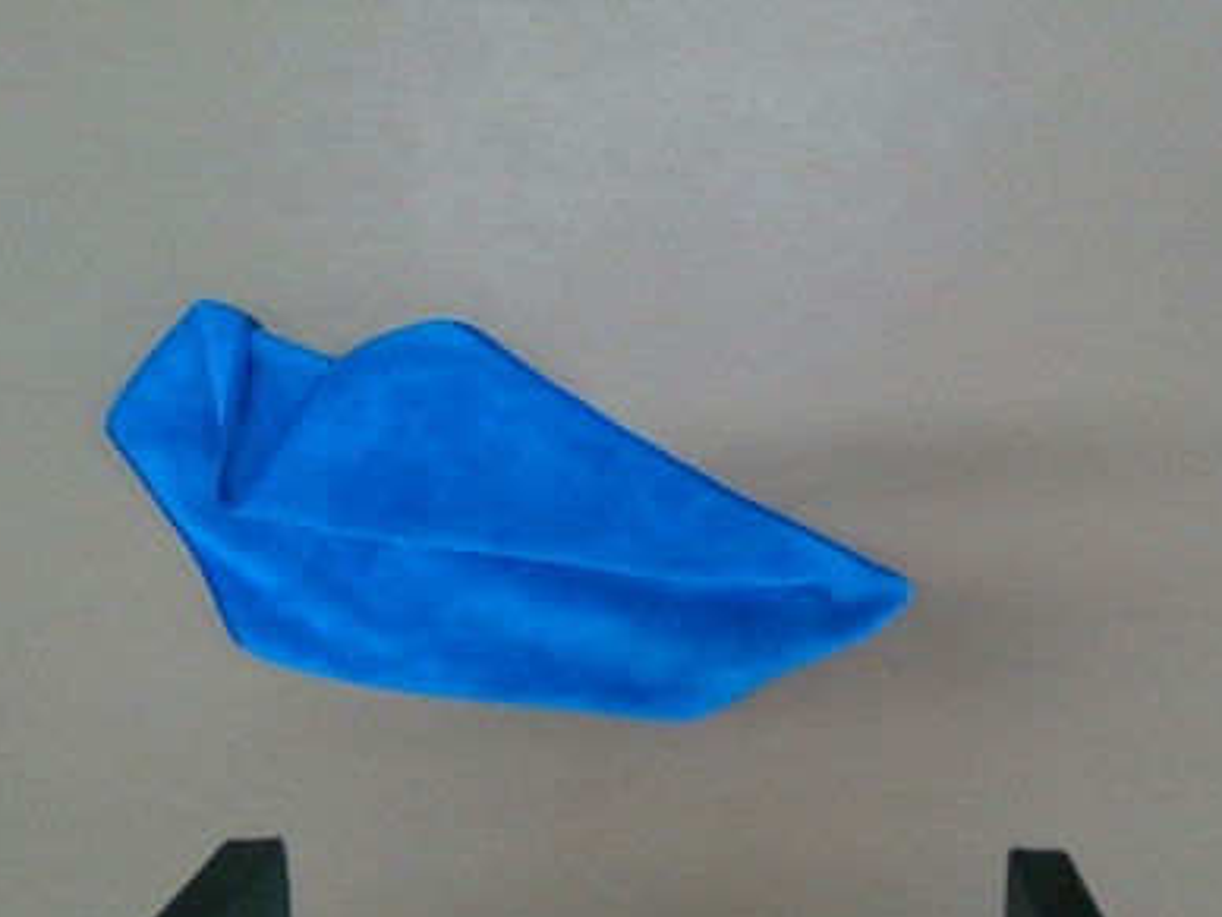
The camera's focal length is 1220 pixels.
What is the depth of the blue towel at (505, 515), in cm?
55.3
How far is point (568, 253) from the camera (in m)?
0.547
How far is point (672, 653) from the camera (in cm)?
56.6
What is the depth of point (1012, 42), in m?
0.538
